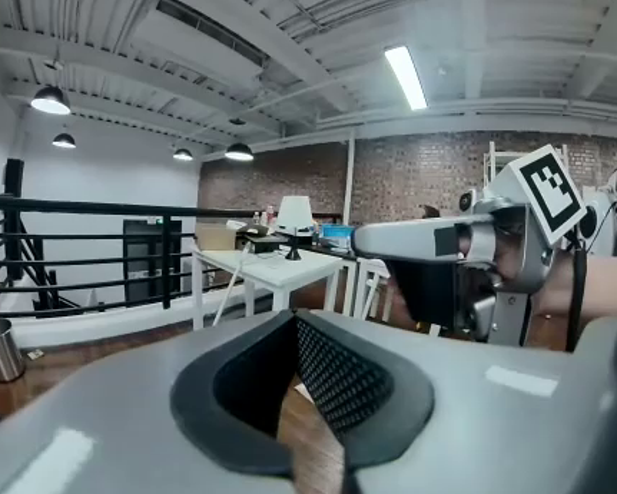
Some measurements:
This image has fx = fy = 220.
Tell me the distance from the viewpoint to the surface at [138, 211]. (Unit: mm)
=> Approximately 1290 mm
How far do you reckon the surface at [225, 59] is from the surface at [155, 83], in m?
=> Approximately 1.352 m
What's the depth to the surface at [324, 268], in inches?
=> Approximately 46.6 in
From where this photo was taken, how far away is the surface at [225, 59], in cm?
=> Approximately 165.4 cm
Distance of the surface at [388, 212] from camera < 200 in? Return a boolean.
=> True
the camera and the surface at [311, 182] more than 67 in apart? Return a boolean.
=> True
